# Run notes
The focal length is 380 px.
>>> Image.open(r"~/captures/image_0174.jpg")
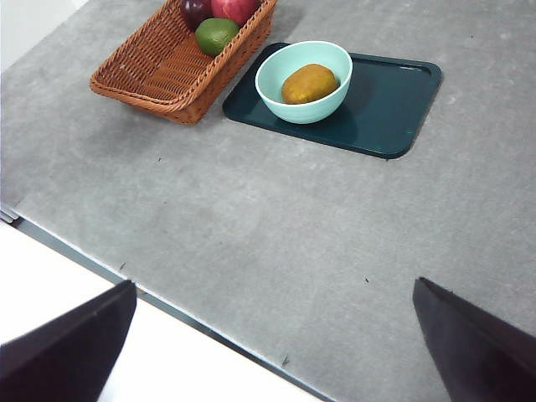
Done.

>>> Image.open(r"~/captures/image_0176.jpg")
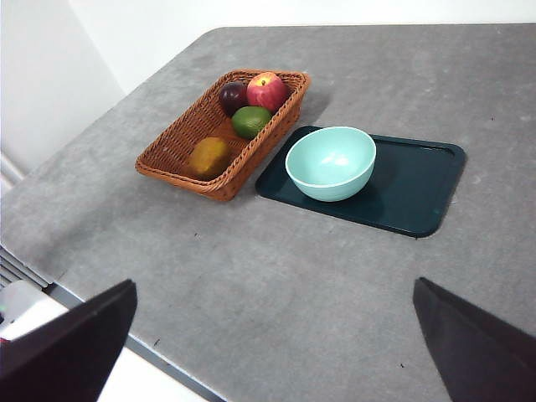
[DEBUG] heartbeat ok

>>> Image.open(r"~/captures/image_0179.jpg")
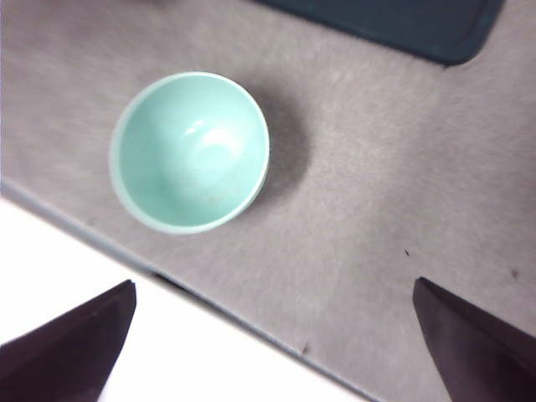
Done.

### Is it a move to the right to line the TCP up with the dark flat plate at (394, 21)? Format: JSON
{"value": true}

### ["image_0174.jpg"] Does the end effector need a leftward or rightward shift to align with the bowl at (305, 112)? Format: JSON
{"value": "right"}

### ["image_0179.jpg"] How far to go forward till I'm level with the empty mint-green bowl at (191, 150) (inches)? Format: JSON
{"value_in": 8.6}

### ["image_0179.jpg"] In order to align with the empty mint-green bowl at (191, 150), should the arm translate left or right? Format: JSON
{"value": "left"}

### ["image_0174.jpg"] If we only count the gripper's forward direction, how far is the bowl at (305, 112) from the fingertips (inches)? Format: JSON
{"value_in": 13.9}

